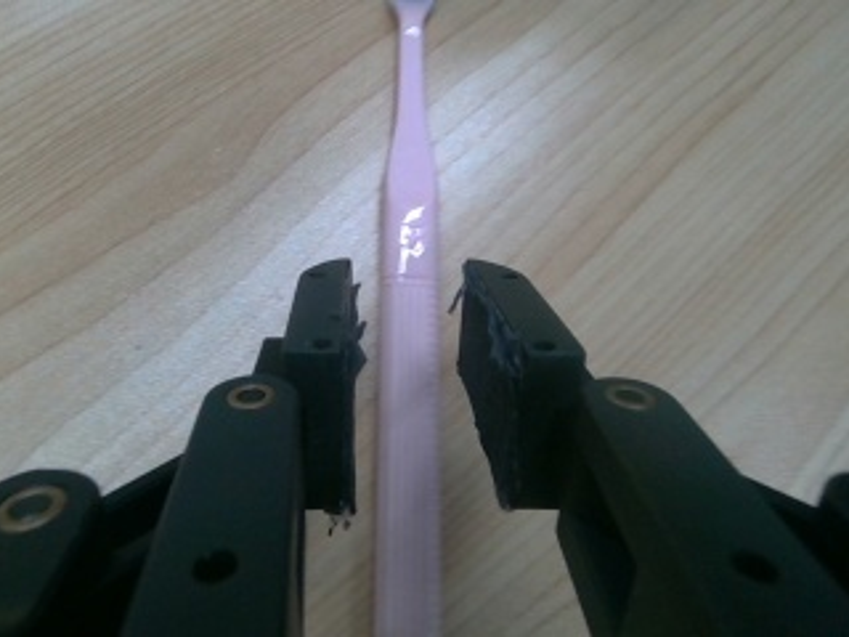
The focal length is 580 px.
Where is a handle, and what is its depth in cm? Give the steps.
Pixel: (409, 266)
Edges: (380, 318), (436, 318)
Span in pixels = 436 - 380 = 56 px
Actual span ~ 1.3 cm
Depth = focal length * actual span / span in pixels = 580 * 1.3 / 56 = 13.5 cm
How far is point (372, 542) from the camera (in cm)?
12.0
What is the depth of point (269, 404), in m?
0.07
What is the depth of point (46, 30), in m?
0.14
